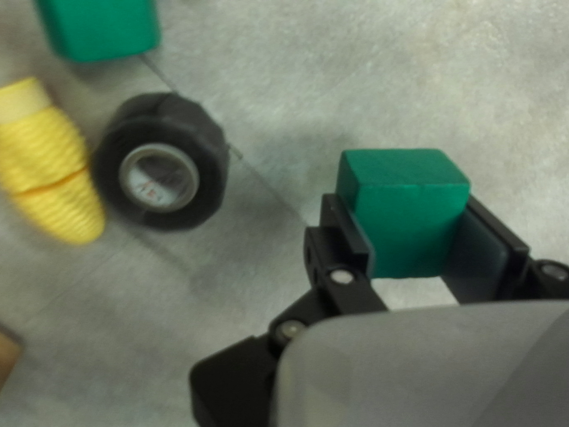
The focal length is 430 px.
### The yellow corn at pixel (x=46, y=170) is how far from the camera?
16.0cm

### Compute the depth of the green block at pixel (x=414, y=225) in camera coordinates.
14.9cm

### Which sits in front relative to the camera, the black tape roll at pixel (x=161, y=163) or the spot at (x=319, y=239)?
the spot at (x=319, y=239)

